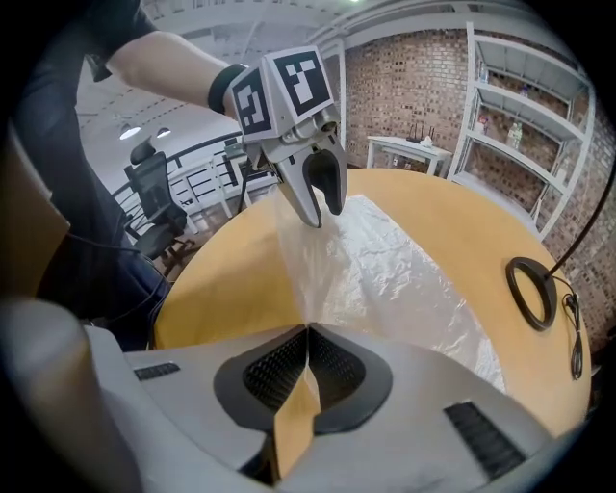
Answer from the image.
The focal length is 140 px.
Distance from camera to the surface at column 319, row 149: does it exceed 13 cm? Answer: yes
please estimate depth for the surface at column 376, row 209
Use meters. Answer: 0.256 m
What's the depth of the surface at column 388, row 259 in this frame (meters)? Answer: 0.174 m
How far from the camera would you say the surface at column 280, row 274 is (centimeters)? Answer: 17.4 cm
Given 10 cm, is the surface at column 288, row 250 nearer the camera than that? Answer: no
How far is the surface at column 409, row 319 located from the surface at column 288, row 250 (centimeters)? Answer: 16.7 cm
